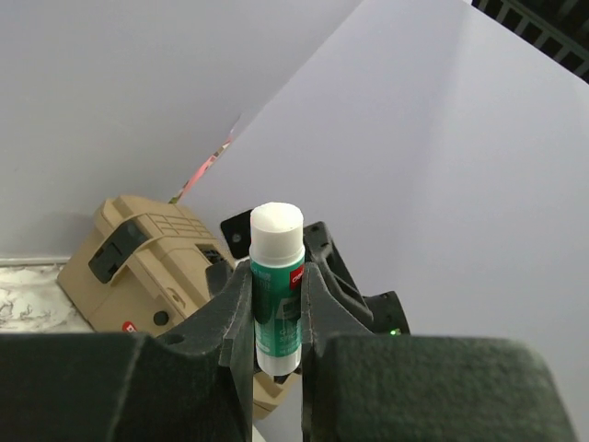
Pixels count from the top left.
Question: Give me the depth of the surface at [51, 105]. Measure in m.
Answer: 0.493 m

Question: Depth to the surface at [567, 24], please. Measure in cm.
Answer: 221.7 cm

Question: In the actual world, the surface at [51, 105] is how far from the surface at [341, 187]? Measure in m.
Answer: 0.536 m

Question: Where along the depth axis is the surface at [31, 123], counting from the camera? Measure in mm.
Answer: 492 mm

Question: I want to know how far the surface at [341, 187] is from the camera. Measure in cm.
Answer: 79.1 cm

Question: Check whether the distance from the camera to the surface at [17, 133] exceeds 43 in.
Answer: no

